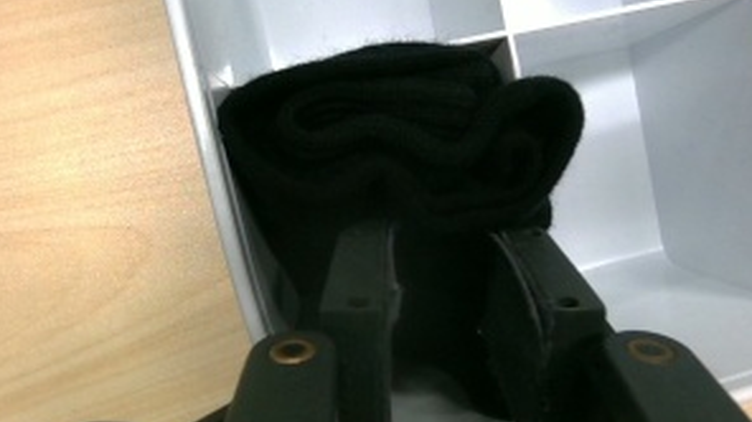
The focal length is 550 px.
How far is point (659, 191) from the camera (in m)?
0.18
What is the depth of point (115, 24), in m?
0.16
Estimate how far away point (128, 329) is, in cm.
16.5
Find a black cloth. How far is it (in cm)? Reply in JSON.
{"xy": [387, 133], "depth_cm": 10.1}
